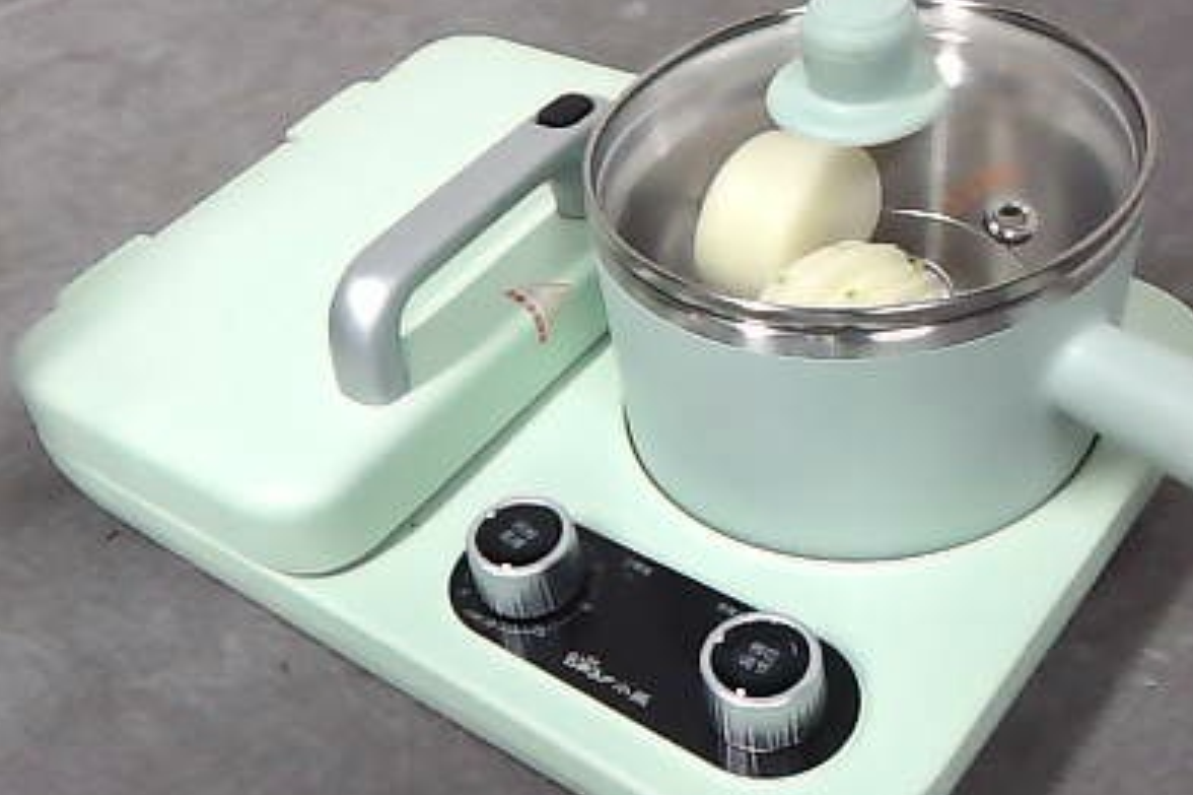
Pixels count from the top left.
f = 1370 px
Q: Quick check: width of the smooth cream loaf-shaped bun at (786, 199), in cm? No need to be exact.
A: Maybe 4cm.
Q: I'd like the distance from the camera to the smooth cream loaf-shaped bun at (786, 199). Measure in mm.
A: I'd estimate 410mm.
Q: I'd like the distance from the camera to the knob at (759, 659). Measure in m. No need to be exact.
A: It's 0.36m away.
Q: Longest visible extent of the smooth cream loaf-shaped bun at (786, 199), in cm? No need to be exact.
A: That's around 6cm.
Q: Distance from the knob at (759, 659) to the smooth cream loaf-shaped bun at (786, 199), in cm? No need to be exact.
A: roughly 14cm
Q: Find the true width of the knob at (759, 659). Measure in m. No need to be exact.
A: Something like 0.03m.
